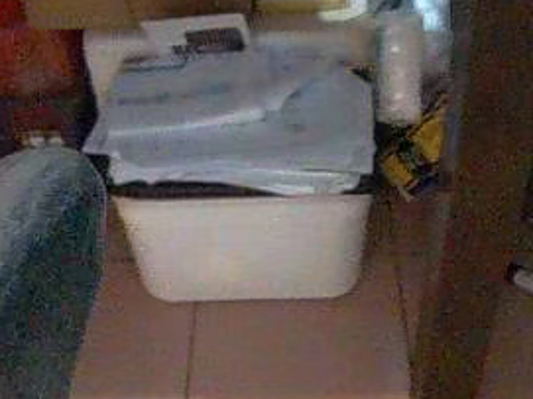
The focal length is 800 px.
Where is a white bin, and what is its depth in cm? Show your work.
Position in the image: (244, 236)
Edge pixels: (130, 248), (362, 248)
Apparent span = 362 - 130 = 232 px
Actual span ≈ 29.2 cm
Distance = focal length · actual span / apparent span = 800 · 29.2 / 232 = 100.7 cm
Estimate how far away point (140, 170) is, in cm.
91.9
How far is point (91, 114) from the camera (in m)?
1.20
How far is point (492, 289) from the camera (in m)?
0.74
